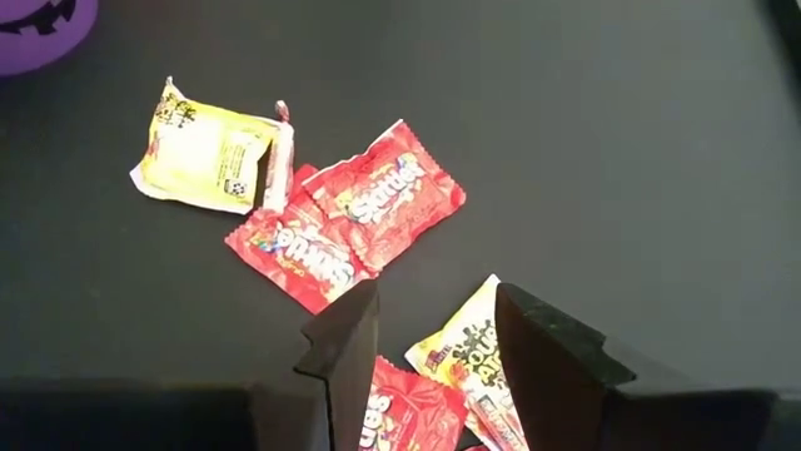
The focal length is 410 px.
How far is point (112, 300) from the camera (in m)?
0.223
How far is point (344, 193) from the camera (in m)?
0.251
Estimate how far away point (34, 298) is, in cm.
21.8
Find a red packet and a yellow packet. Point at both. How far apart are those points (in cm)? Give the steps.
Red packet: pixel (388, 188), depth: about 25.6 cm
Yellow packet: pixel (209, 142), depth: about 24.4 cm
Difference across the image: about 11.1 cm
Depth difference = 25.6 - 24.4 = 1.2 cm
Distance = sqrt(difference across the image^2 + depth difference^2) = sqrt(11.1^2 + 1.2^2) = 11.2 cm
